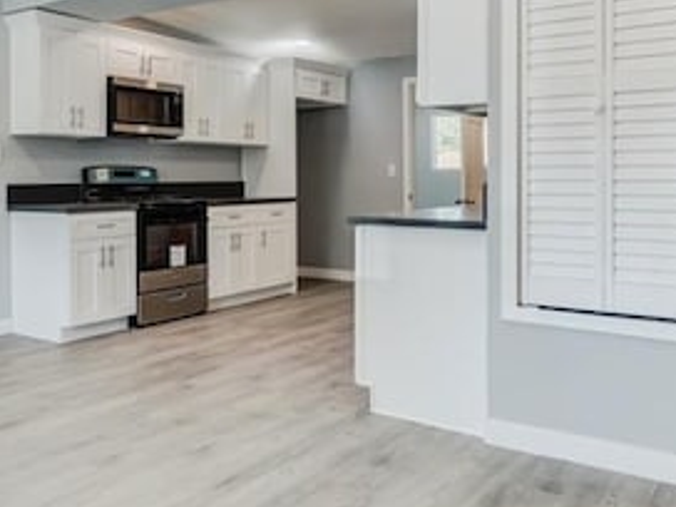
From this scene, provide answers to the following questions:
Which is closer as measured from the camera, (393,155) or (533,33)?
(533,33)

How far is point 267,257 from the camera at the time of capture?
22.1 ft

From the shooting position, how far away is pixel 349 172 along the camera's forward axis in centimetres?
844

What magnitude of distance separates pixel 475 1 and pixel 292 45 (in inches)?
166

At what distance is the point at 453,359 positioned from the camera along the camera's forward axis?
336 cm

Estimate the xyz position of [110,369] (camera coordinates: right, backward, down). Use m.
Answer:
(-1.33, -4.26, 0.66)

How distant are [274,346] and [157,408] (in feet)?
4.71

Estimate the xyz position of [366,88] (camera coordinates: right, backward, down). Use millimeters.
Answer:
(301, -8244, -1888)

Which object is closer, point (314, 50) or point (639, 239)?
point (639, 239)

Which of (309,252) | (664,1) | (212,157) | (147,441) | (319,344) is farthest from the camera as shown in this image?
(309,252)

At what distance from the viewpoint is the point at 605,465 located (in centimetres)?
297

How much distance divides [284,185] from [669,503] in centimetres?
514

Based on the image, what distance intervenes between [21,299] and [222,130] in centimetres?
242

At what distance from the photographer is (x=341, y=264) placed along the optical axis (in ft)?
27.6

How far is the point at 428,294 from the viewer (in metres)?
3.40

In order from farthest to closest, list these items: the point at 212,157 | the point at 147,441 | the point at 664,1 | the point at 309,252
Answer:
the point at 309,252 → the point at 212,157 → the point at 147,441 → the point at 664,1

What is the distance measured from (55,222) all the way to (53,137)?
0.83 meters

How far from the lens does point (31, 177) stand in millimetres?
5243

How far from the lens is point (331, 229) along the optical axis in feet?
27.9

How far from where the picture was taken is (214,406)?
11.9 ft

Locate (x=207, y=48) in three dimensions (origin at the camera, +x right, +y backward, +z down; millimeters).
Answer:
(-1190, -6416, -1865)

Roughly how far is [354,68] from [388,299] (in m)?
5.31

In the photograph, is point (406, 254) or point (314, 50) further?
point (314, 50)
